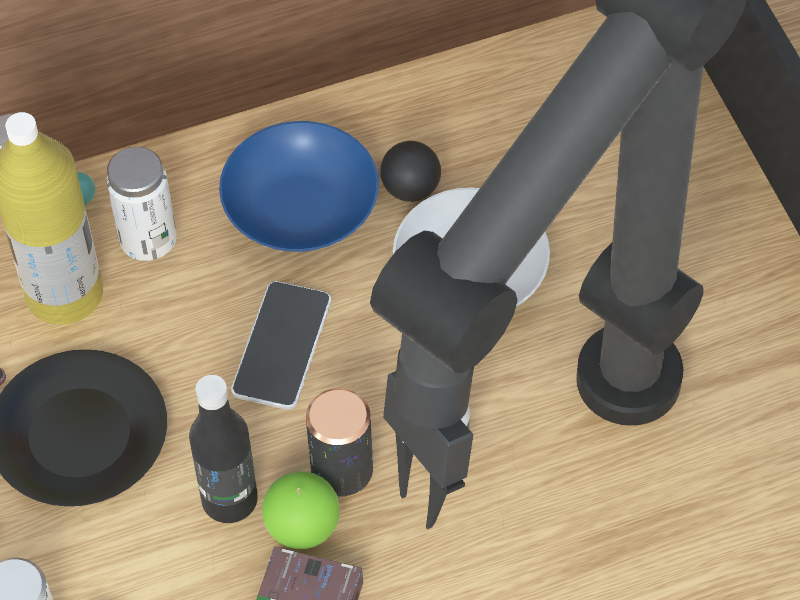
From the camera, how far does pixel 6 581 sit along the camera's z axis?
2.168 m

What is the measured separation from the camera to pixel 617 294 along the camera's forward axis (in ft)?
7.325

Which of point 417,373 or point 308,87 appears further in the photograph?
point 308,87

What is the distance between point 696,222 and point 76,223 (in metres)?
0.705

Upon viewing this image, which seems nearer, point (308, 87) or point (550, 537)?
point (550, 537)

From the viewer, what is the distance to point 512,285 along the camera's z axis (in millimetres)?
2481

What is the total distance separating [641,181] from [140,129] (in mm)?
1015

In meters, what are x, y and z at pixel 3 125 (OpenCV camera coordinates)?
(-0.437, -0.192, 2.451)

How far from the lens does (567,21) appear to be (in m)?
2.692

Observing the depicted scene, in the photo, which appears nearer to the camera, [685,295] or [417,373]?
[417,373]

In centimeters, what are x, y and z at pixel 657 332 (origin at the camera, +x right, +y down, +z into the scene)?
(25.8, 3.3, 222.4)

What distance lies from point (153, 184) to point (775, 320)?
27.58 inches

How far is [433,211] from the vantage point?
2512 millimetres

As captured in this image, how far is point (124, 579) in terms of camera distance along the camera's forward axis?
2301 millimetres

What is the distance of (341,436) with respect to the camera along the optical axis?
7.379 ft

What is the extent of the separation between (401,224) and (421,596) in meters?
0.439

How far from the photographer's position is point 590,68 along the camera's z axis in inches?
72.63
